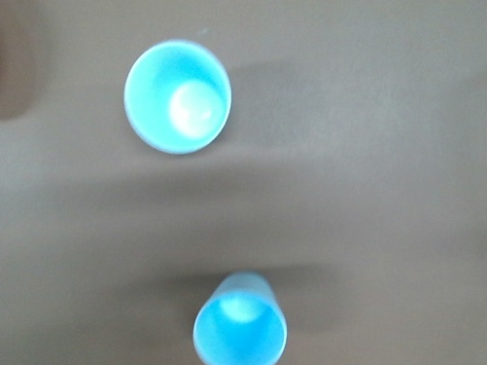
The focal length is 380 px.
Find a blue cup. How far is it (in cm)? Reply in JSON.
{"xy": [177, 87], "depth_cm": 33.9}
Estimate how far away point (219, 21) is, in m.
0.33
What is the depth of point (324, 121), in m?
0.35
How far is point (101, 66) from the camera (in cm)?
34.1
